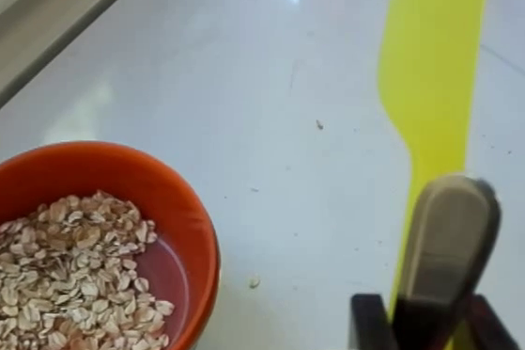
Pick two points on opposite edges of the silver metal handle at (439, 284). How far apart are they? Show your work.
Actual size ≈ 1.6 cm
Endpoints: (399, 275), (471, 292)
Size in pixels = sqrt((471 - 399)^2 + (292 - 275)^2) = 74 px
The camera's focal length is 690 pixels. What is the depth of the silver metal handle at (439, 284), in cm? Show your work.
Distance = focal length * actual size / size in pixels = 690 * 1.6 / 74 = 14.9 cm
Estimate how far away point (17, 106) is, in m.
0.400
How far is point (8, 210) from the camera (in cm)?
32.0
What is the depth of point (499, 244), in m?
0.459
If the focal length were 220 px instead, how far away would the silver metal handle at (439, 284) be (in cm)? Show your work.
Distance = focal length * actual size / size in pixels = 220 * 1.6 / 74 = 4.8 cm
